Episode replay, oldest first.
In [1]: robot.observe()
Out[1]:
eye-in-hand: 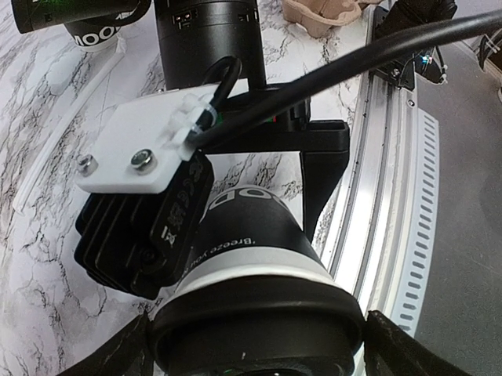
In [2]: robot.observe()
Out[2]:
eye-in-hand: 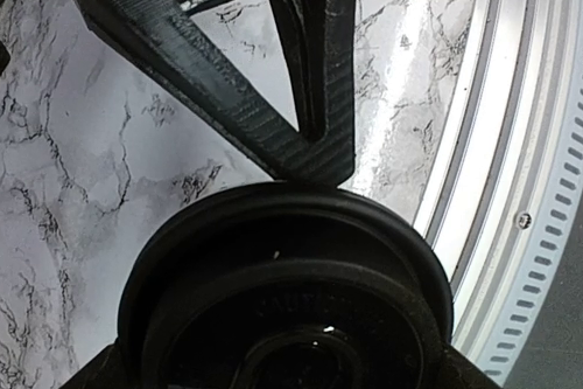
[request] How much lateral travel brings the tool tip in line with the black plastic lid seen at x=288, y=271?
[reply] right: 0.002 metres
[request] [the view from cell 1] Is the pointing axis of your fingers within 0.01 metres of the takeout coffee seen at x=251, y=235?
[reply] no
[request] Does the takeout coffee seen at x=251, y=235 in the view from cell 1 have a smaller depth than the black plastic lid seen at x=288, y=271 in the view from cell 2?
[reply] no
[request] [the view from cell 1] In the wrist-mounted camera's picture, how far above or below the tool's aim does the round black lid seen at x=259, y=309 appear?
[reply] up: 0.031 metres
